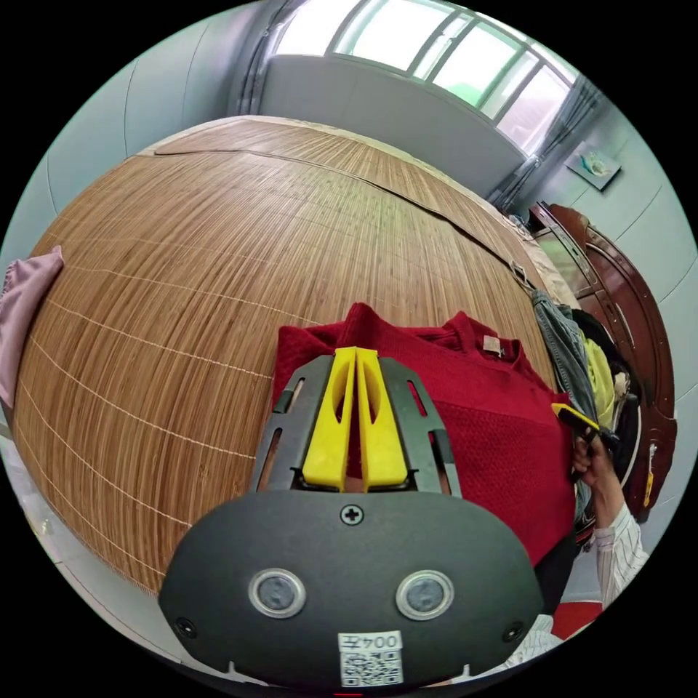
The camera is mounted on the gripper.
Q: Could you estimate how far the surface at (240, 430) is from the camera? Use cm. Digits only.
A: 15.6
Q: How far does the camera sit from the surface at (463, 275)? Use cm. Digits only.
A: 40.5
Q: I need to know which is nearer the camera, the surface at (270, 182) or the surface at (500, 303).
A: surface at (270, 182)
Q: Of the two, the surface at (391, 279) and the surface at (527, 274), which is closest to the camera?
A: surface at (391, 279)
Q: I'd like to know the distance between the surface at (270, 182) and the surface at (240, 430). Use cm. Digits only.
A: 46.7
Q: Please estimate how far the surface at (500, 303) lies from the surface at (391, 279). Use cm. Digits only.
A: 34.3
